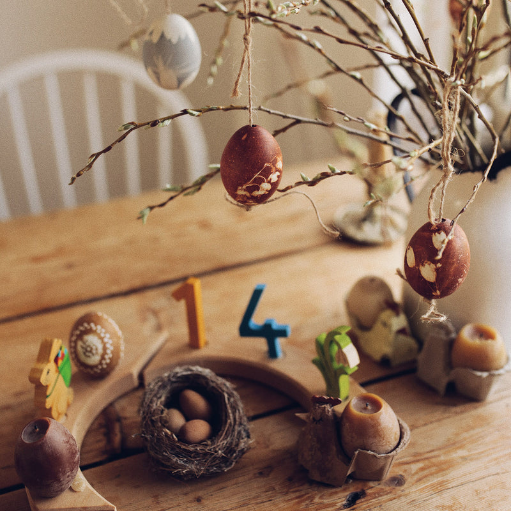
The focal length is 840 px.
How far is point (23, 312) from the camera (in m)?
0.836
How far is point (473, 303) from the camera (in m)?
0.682
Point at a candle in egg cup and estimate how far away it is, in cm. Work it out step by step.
Position in the image: (368, 425)
Edges: (347, 404), (392, 449)
Size in the image = √((392 - 347)² + (449 - 404)²) = 64 px
Real size ≈ 4.5 cm
Distance = focal length × real size / size in the image = 840 × 4.5 / 64 = 59.1 cm
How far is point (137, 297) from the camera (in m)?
0.853
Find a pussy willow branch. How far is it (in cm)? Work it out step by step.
Position in the image: (230, 107)
Edges: (89, 156), (396, 135)
Size in the image = √((396 - 89)² + (156 - 135)²) = 308 px
Real size ≈ 20.3 cm
Distance = focal length × real size / size in the image = 840 × 20.3 / 308 = 55.4 cm
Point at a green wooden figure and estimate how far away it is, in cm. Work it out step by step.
Position in the image: (336, 360)
Edges: (334, 329), (339, 397)
Size in the image = √((339 - 334)² + (397 - 329)²) = 68 px
Real size ≈ 5.2 cm
Distance = focal length × real size / size in the image = 840 × 5.2 / 68 = 64.2 cm
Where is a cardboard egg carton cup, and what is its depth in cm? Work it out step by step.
Position in the image: (334, 455)
Edges: (298, 440), (391, 462)
Size in the image = √((391 - 298)² + (462 - 440)²) = 96 px
Real size ≈ 6.9 cm
Distance = focal length × real size / size in the image = 840 × 6.9 / 96 = 60.4 cm
